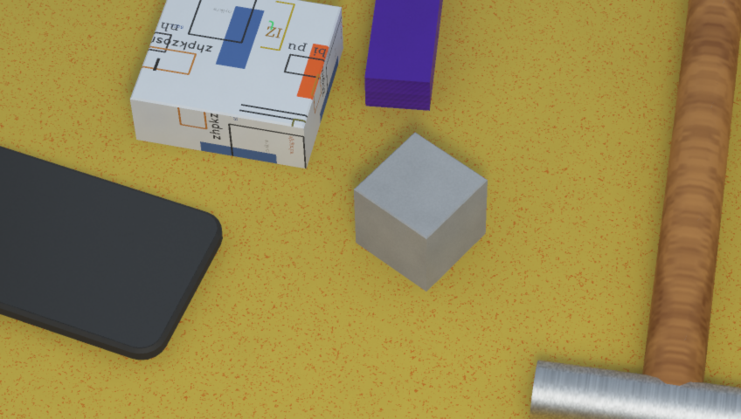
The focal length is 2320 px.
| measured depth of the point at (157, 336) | 97 centimetres |
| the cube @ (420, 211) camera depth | 96 centimetres |
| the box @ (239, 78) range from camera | 102 centimetres |
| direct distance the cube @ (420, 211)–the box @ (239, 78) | 11 centimetres |
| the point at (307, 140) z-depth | 101 centimetres |
